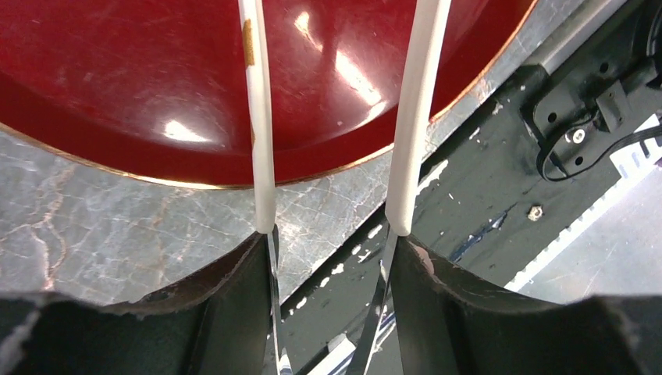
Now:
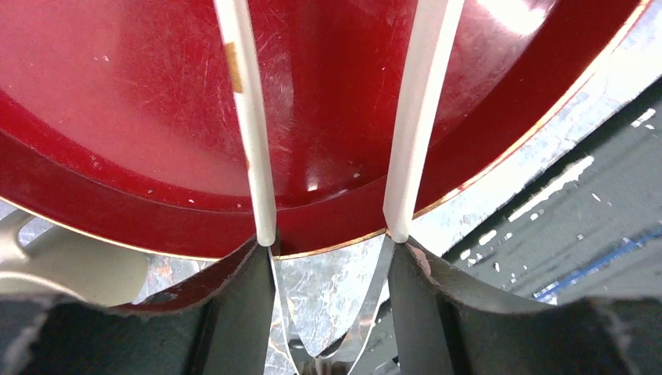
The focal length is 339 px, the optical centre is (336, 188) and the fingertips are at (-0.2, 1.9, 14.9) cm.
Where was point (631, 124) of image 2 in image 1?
[468, 138]
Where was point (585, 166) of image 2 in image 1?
[443, 168]
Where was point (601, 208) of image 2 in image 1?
[454, 207]
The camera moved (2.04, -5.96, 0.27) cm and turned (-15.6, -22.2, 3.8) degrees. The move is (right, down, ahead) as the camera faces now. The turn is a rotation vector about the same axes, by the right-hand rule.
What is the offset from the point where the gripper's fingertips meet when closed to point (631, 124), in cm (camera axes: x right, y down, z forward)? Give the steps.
Match in image 1: (468, 138)
Lens distortion: small
Corrected for the turn = (468, 138) rotated by (15.6, 22.2, -3.8) degrees = (676, -15)
Disparity in y = -15 - 124 = -139 px
Pixels from centre = -15 - 188 = -203 px
Depth = (focal length * move down - pixels from centre * move ahead) / disparity = (339 * (-5.96) - (-203) * 0.27) / (-139) = (-2020.44 - (-54.81)) / (-139) = -1965.63 / (-139) = 14.1 cm
Right of the camera = (x - centre x) * depth / focal length = (631 - 336) * 14.1 / 339 = 12.3 cm
Down from the camera = (y - centre y) * depth / focal length = (124 - 188) * 14.1 / 339 = -2.7 cm
Offset = (right, down, depth) - fingertips = (12.3, -2.7, 14.1) - (-0.2, 1.9, 14.9) = (12.5, -4.6, -0.8) cm
Would closing now pinch that exact spot? no
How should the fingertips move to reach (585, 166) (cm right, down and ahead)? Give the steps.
Match in image 1: (443, 168)
Lens distortion: small
Corrected for the turn = (443, 168) rotated by (15.6, 22.2, -3.8) degrees = (627, 37)
Disparity in y = 37 - 166 = -129 px
Pixels from centre = 37 - 188 = -151 px
Depth = (focal length * move down - pixels from centre * move ahead) / disparity = (339 * (-5.96) - (-151) * 0.27) / (-129) = (-2020.44 - (-40.77)) / (-129) = -1979.67 / (-129) = 15.3 cm
Right of the camera ≈ 11.4 cm
Down from the camera ≈ -1.0 cm
Offset = (right, down, depth) - fingertips = (11.4, -1.0, 15.3) - (-0.2, 1.9, 14.9) = (11.6, -2.9, 0.4) cm
Would closing now pinch that exact spot? no
